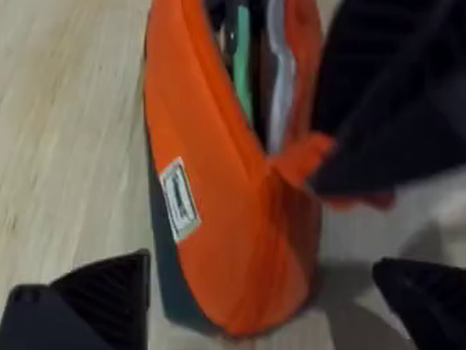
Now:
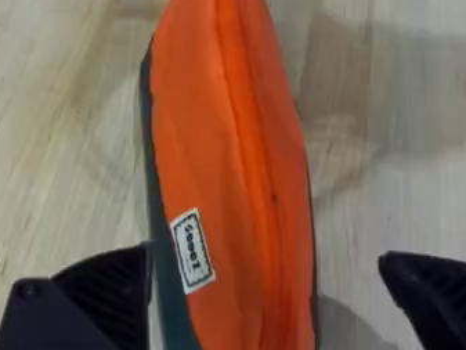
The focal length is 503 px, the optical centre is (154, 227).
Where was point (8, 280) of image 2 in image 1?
[19, 234]
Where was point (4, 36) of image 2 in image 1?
[8, 7]
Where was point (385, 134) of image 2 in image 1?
hidden
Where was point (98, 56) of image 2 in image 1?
[99, 19]
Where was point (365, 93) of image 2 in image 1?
hidden
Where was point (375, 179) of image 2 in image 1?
hidden
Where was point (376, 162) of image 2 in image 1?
hidden
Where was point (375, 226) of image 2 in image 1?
hidden
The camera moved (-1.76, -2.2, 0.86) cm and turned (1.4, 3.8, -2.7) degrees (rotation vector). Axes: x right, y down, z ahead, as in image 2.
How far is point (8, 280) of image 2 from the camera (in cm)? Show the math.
In image 1: (19, 234)
Lens distortion: small
Without the rotation = (19, 234) rotated by (-1.4, -3.8, 2.7) degrees = (-18, 239)
Parallax in y = 239 − 280 = -41 px
Pixels from centre = 239 − 227 = 12 px
Depth = (focal length × move down − pixels from centre × move ahead) ÷ parallax = (503 × (-2.2) − 12 × 0.86) ÷ (-41) = (-1106.6 − 10.32) ÷ (-41) = -1116.92 ÷ (-41) = 27.2 cm
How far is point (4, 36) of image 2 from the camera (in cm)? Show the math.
In image 1: (8, 7)
Lens distortion: small
Without the rotation = (8, 7) rotated by (-1.4, -3.8, 2.7) degrees = (-17, 10)
Parallax in y = 10 − 36 = -26 px
Pixels from centre = 10 − 227 = -217 px
Depth = (focal length × move down − pixels from centre × move ahead) ÷ parallax = (503 × (-2.2) − (-217) × 0.86) ÷ (-26) = (-1106.6 − (-186.62)) ÷ (-26) = -919.98 ÷ (-26) = 35.4 cm
